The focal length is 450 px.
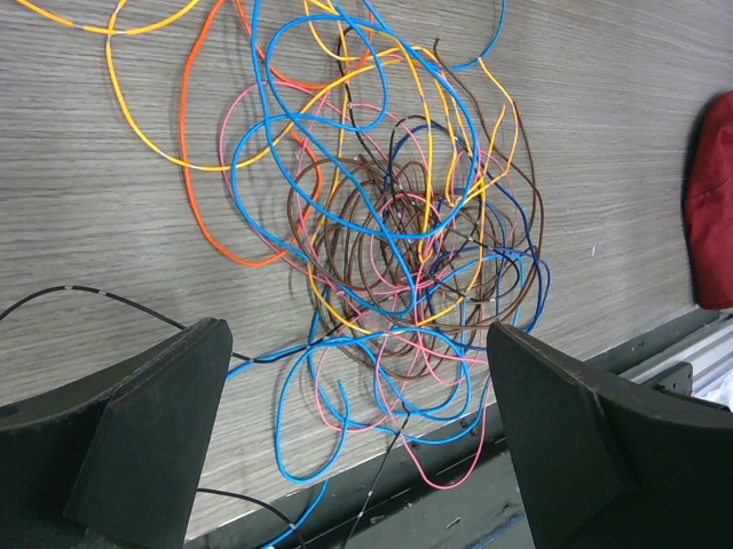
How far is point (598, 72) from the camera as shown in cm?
36.7

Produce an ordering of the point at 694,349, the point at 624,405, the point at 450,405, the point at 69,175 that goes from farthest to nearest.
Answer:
the point at 694,349
the point at 450,405
the point at 69,175
the point at 624,405

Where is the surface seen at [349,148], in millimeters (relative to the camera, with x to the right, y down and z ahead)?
(-9, -68, 238)

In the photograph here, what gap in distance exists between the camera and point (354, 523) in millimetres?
267

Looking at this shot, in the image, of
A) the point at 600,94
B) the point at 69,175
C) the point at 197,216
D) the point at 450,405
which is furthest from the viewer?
the point at 600,94

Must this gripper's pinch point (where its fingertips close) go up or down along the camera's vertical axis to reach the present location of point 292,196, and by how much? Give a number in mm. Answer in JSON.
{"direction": "up", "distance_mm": 58}

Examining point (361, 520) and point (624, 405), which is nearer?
point (624, 405)

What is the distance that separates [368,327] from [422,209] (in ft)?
0.24

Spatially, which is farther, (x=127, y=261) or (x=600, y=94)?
(x=600, y=94)

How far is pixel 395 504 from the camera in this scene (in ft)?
0.93

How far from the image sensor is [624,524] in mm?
74

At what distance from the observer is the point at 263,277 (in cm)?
21.6

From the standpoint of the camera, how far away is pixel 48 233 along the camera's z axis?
0.544 feet

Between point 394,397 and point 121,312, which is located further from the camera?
point 394,397

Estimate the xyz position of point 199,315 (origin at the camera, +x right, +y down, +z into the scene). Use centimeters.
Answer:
(-7.5, 1.7, 20.0)

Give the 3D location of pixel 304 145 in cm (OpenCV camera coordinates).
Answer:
(-3.1, -6.4, 22.0)

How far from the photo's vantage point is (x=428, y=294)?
0.850ft

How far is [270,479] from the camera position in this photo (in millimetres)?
227

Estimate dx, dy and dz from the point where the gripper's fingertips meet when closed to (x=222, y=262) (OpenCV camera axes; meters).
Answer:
(-0.062, -0.025, 0.055)

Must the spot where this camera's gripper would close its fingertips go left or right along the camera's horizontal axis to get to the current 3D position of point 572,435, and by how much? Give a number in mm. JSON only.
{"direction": "right", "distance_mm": 44}

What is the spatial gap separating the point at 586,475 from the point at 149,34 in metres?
0.21

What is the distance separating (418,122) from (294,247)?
10.7 centimetres

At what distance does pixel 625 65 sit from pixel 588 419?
0.42 meters

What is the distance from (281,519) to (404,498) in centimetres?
8.6

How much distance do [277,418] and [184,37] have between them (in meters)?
0.18

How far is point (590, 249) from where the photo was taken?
0.38m

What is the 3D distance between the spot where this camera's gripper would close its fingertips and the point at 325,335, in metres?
0.08
